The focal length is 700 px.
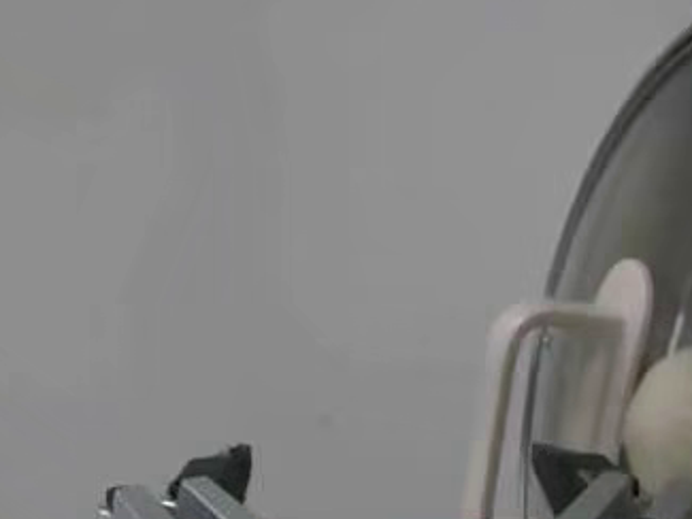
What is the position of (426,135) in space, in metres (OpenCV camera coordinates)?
(0.069, -0.105, 0.607)

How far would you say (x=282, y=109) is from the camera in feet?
1.980

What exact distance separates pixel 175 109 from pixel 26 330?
0.224 meters

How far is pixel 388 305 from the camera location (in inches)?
23.67

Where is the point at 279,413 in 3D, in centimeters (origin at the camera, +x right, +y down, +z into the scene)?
(-5.6, 13.2, 59.4)

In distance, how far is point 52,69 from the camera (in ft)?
1.953

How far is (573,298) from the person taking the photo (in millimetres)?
364

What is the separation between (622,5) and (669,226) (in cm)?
35.6

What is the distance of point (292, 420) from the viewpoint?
59.4 cm

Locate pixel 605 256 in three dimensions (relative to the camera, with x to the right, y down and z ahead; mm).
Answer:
(131, -1, 354)

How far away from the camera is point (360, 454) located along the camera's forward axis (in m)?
0.595

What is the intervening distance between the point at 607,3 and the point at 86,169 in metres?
0.468

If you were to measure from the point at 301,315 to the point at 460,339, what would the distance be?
0.139 meters

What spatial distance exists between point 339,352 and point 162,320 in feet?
0.499

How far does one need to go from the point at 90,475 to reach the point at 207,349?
145mm

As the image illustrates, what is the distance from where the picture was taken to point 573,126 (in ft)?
2.003

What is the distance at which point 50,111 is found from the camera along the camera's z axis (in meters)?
0.594

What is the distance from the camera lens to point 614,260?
0.352 meters
